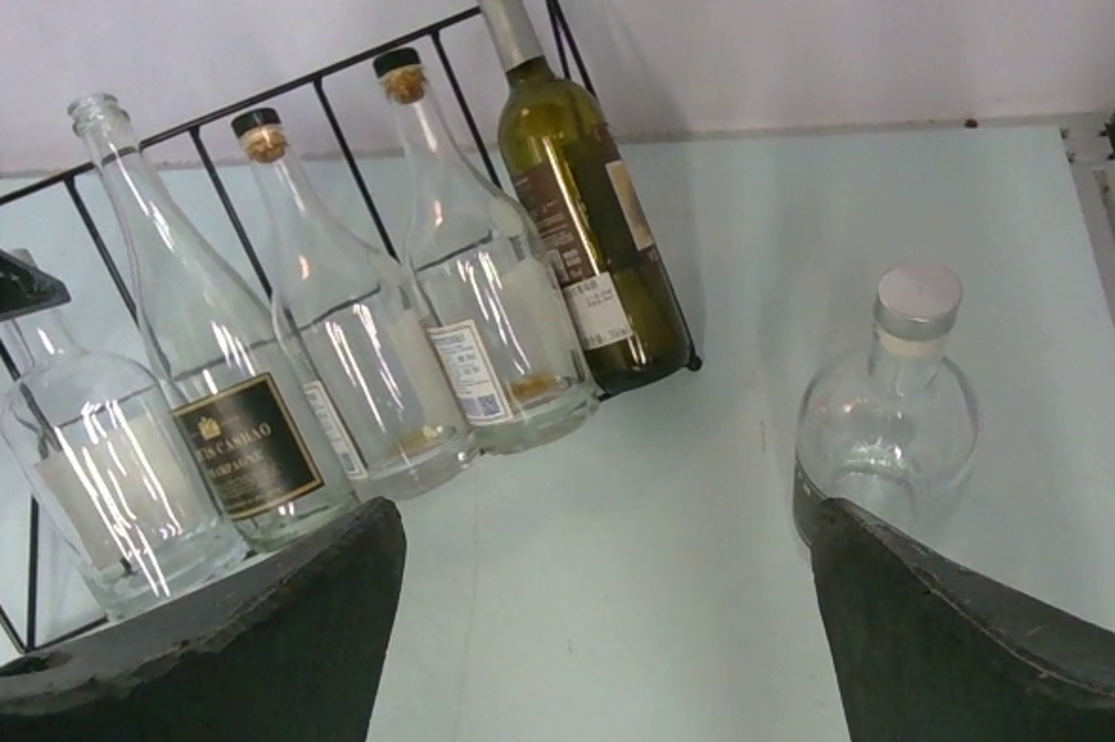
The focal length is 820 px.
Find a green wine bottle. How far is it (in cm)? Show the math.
Location: (557, 148)
Opposite edges: (516, 190), (615, 149)
Size in pixels = √((615 − 516)² + (190 − 149)²) = 107 px
Real size ≈ 7.1 cm
Distance from the camera = focal length × real size ÷ size in pixels = 820 × 7.1 ÷ 107 = 54.4 cm
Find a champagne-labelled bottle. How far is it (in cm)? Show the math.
Location: (230, 373)
Opposite edges: (145, 340), (250, 288)
Size in pixels = √((250 − 145)² + (340 − 288)²) = 117 px
Real size ≈ 7.4 cm
Distance from the camera = focal length × real size ÷ size in pixels = 820 × 7.4 ÷ 117 = 51.9 cm
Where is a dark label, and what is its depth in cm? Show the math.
Location: (241, 432)
Opposite edges: (222, 393), (276, 505)
Size in pixels = √((276 − 222)² + (505 − 393)²) = 124 px
Real size ≈ 7.7 cm
Distance from the camera = focal length × real size ÷ size in pixels = 820 × 7.7 ÷ 124 = 50.9 cm
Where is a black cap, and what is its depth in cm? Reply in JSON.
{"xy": [262, 118], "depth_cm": 49.1}
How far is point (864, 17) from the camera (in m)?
0.664
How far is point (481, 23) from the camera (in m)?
0.702
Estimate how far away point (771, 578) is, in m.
0.515
